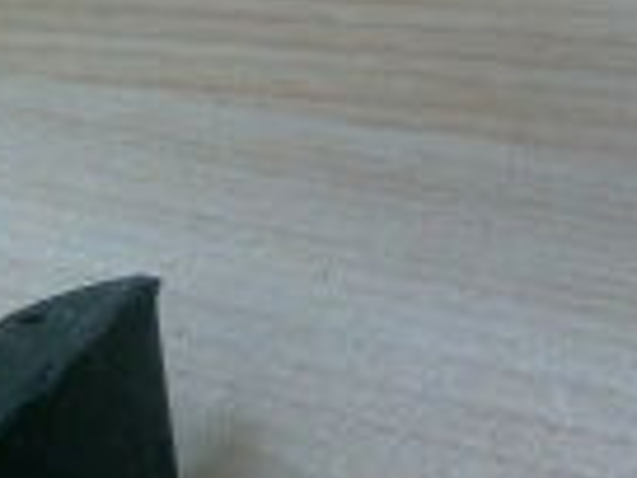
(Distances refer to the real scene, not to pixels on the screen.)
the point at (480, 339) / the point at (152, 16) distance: 2.5 in
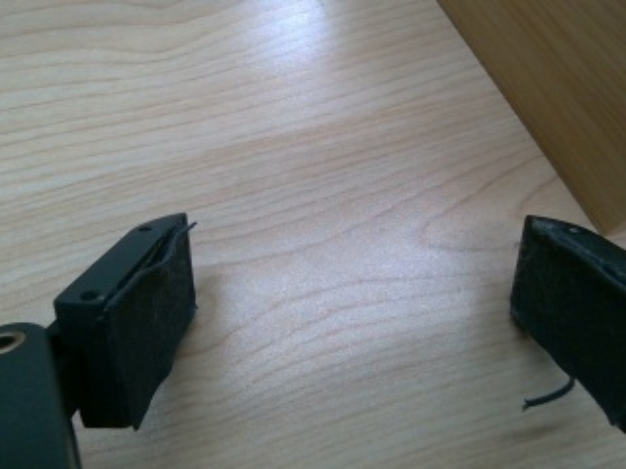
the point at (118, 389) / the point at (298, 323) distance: 1.8 in
